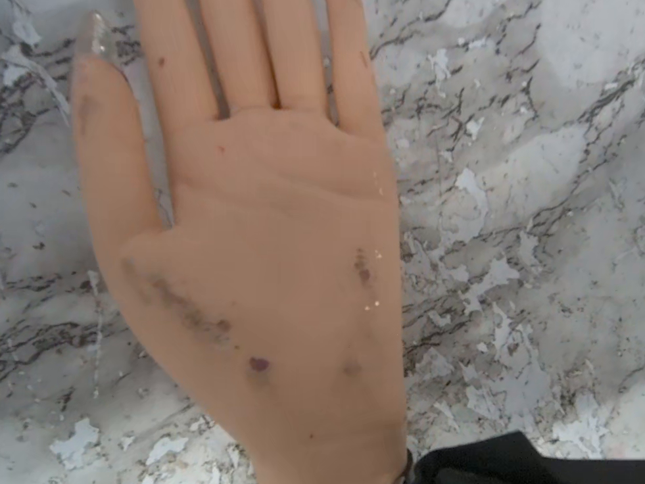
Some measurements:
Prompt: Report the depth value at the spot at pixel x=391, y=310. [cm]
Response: 12.5 centimeters

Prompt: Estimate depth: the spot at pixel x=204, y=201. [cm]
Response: 13.0 centimeters

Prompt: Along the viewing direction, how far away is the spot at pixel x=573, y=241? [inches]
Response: 6.9 inches

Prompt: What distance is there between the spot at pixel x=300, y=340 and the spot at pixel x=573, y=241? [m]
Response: 0.127 meters

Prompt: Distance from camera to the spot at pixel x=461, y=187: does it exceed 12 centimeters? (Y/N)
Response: Y

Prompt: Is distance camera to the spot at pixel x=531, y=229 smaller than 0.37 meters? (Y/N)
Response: Y

